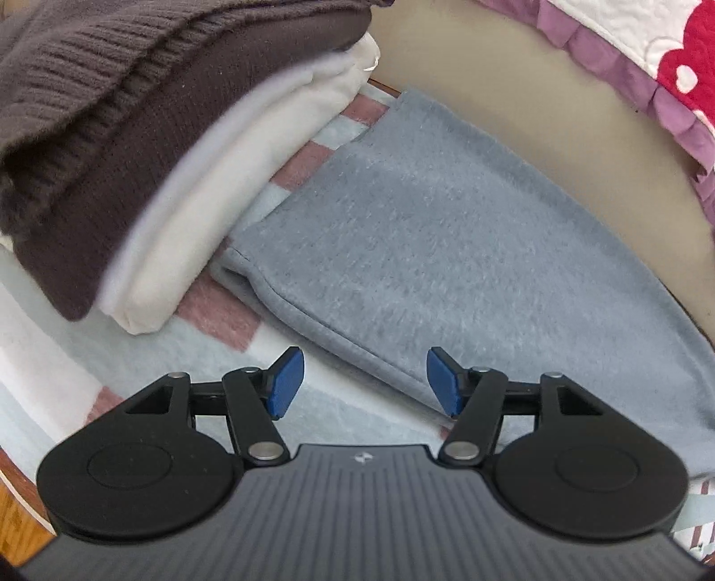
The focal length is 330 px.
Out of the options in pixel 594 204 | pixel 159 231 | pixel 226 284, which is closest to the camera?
pixel 159 231

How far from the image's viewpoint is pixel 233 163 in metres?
0.19

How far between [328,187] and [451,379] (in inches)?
7.73

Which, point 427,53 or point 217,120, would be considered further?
point 427,53

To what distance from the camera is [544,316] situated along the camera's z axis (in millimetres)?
293

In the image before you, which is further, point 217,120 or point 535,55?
point 535,55

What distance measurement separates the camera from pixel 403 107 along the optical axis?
341mm

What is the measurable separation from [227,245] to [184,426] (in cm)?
16.4

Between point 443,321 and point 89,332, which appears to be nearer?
point 89,332

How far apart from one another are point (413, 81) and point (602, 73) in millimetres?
240

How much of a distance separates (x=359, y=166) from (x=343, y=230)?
0.229 feet

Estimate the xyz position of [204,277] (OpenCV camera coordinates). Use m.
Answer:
(-0.099, -0.004, 0.198)

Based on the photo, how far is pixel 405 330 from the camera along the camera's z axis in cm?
22.7

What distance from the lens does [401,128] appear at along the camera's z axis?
1.071 ft

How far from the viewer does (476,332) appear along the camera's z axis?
0.25m

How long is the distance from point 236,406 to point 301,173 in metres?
0.22

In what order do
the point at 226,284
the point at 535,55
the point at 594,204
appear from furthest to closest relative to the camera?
the point at 594,204, the point at 535,55, the point at 226,284

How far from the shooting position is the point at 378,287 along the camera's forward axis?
24.0cm

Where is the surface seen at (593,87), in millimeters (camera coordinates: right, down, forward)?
(276, -231, 270)

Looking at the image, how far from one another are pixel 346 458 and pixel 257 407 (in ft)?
0.10

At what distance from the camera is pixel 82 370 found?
149mm

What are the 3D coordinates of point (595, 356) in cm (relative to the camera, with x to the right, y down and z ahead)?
(26.2, 8.1, 29.7)

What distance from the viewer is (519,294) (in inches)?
11.45
